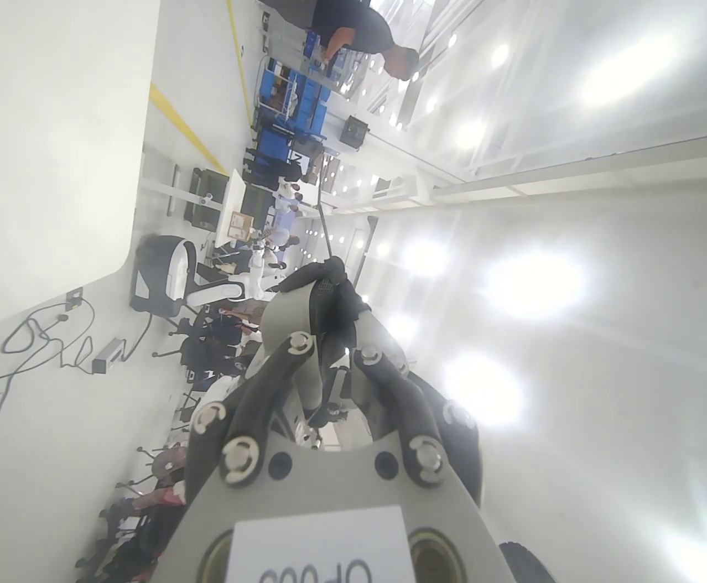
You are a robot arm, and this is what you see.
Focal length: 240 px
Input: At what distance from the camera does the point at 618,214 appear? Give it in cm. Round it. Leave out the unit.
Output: 353
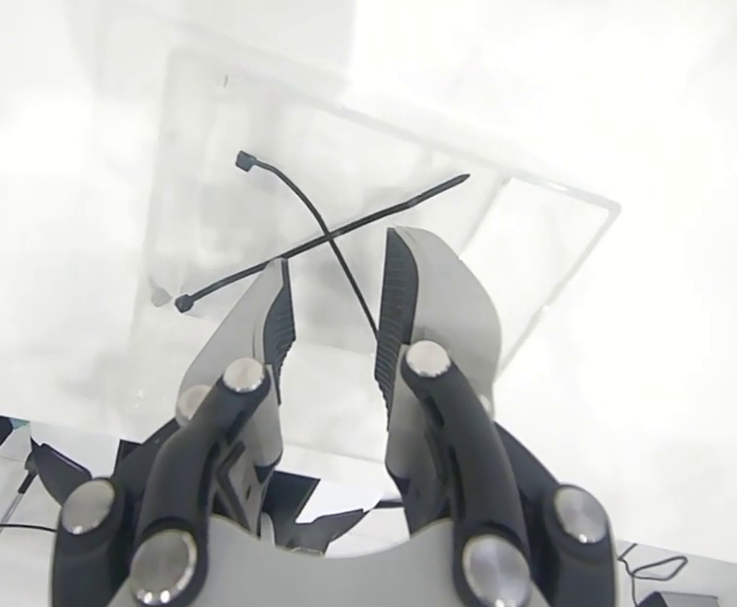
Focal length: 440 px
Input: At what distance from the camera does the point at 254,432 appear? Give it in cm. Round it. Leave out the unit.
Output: 8
